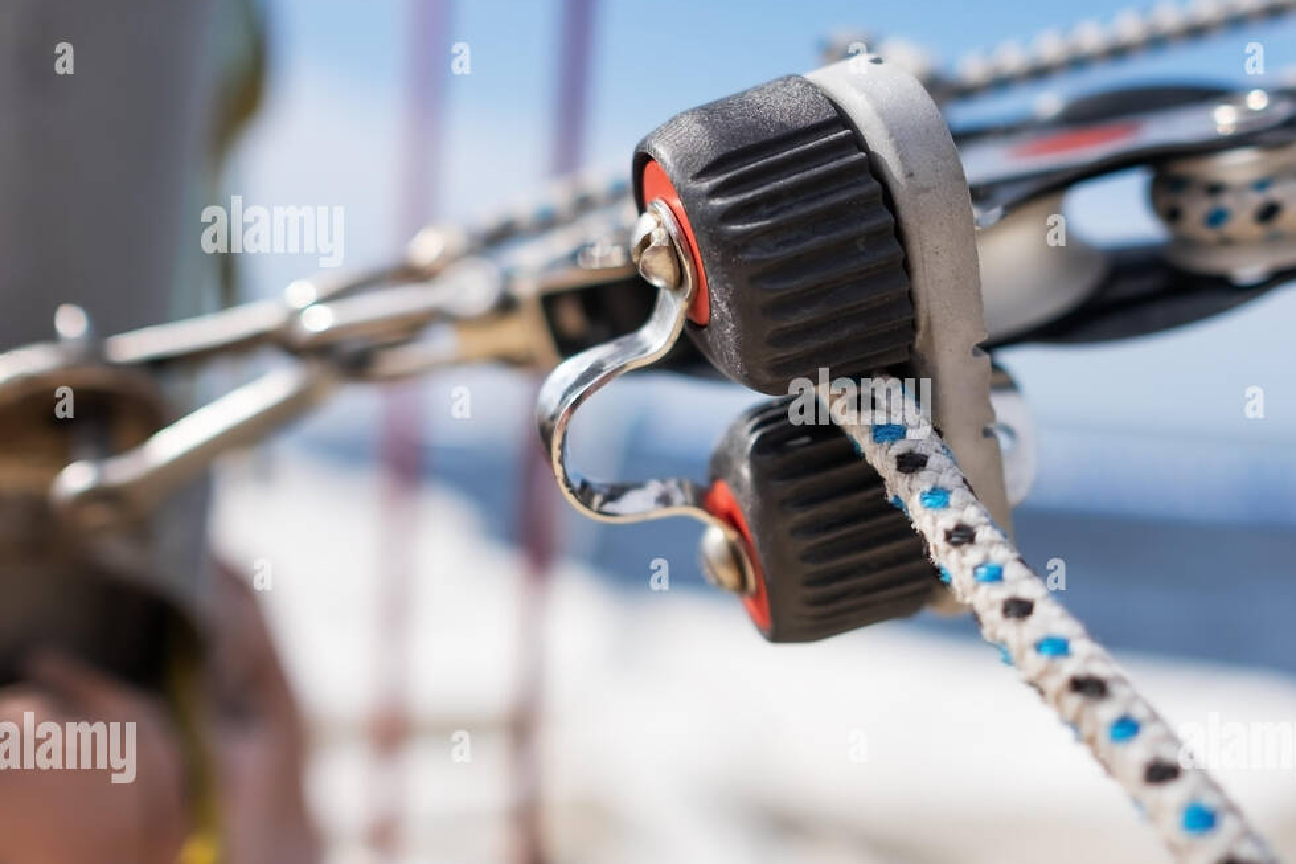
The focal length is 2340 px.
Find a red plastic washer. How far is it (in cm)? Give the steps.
Pixel: (672, 201)
Endpoints: (651, 159), (709, 323)
Apparent span = √((709 - 651)² + (323 - 159)²) = 174 px
Physical span ≈ 2.1 cm
Depth = focal length × physical span / apparent span = 2340 × 2.1 / 174 = 28.2 cm
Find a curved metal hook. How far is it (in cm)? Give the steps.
Pixel: (595, 379)
Endpoints: (630, 520), (671, 217)
Apparent span = √((671 - 630)² + (520 - 217)²) = 306 px
Physical span ≈ 3.7 cm
Depth = focal length × physical span / apparent span = 2340 × 3.7 / 306 = 28.3 cm
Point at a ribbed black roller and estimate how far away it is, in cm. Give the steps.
Pixel: (784, 234)
Endpoints: (720, 101), (847, 372)
Apparent span = √((847 - 720)² + (372 - 101)²) = 299 px
Physical span ≈ 3.5 cm
Depth = focal length × physical span / apparent span = 2340 × 3.5 / 299 = 27.4 cm
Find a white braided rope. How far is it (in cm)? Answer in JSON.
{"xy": [1087, 687], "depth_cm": 25.1}
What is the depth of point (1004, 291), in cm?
32.4
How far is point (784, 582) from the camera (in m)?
0.291
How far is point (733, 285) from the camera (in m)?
0.269
